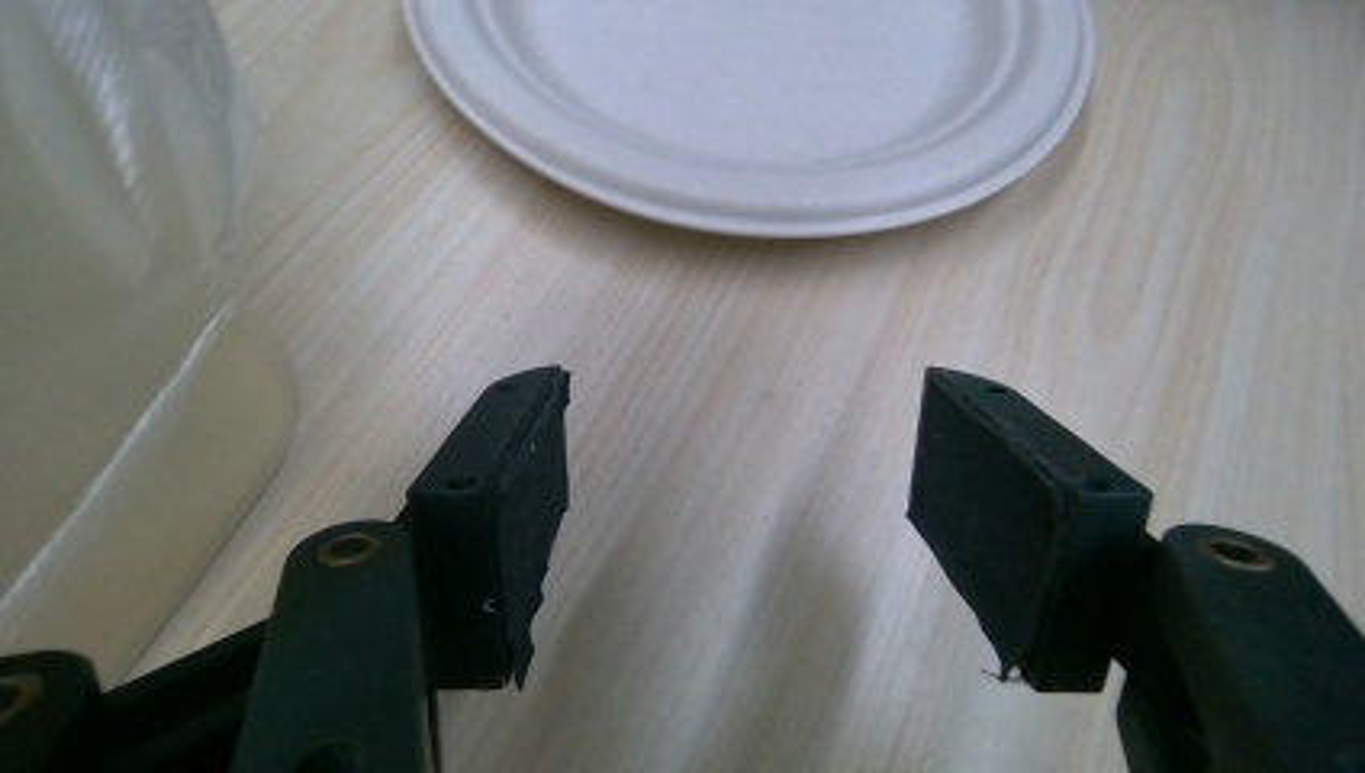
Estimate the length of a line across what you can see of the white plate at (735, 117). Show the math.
Real span ≈ 14.2 cm
Edges: (468, 117), (1073, 117)
Apparent span = 1073 − 468 = 605 px
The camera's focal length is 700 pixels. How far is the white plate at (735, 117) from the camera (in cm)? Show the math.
Distance from the camera = focal length × real span / apparent span = 700 × 14.2 / 605 = 16.4 cm
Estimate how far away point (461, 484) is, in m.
0.069
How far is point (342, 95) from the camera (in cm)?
16.6
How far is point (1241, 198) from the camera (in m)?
0.169
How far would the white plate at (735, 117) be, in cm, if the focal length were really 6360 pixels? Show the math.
Distance from the camera = focal length × real span / apparent span = 6360 × 14.2 / 605 = 149.3 cm
